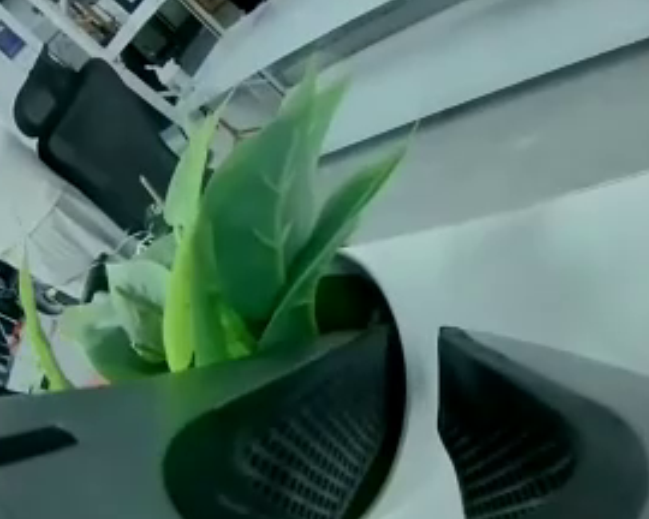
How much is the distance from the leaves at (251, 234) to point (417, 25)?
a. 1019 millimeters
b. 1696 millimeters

b

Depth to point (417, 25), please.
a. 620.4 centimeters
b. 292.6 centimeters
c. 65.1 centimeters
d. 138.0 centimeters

d

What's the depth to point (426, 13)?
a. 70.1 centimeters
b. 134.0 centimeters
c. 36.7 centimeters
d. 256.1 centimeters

b

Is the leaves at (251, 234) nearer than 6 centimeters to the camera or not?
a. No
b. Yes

a

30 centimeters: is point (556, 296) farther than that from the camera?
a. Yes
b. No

b

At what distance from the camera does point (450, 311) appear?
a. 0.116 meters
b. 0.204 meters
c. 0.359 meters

b

